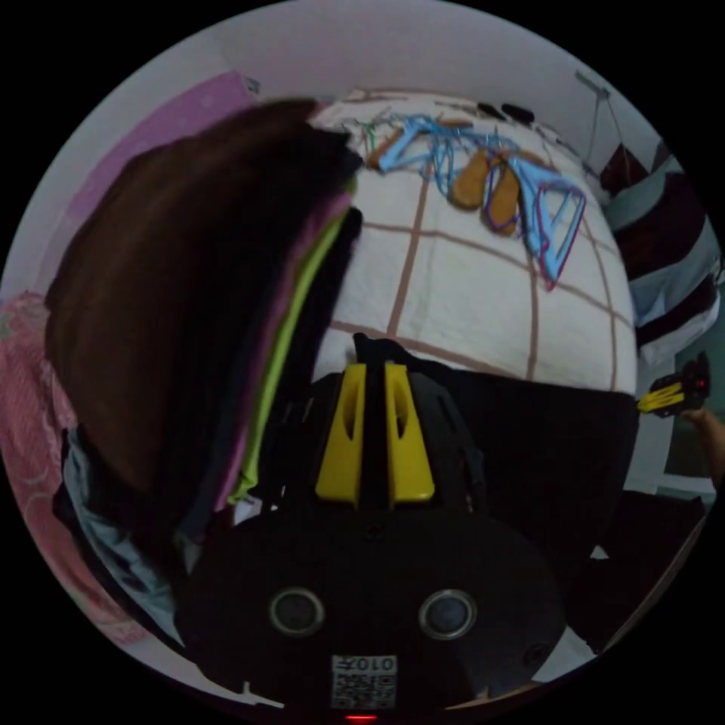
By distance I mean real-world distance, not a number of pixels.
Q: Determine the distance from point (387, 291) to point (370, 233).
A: Somewhere around 9.7 cm.
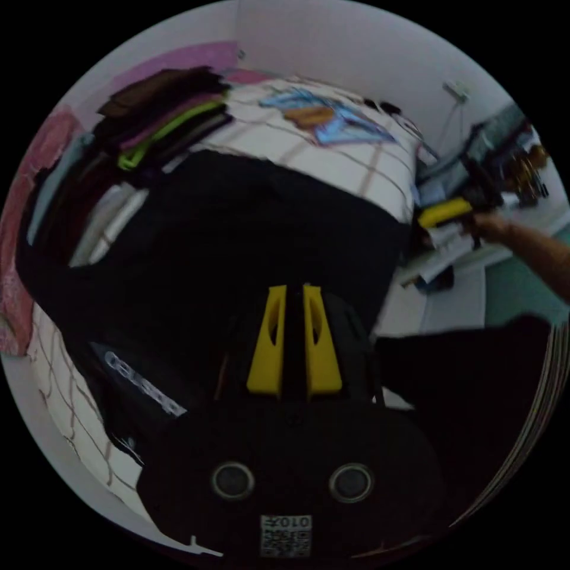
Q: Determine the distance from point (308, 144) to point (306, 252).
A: Somewhere around 40.9 cm.
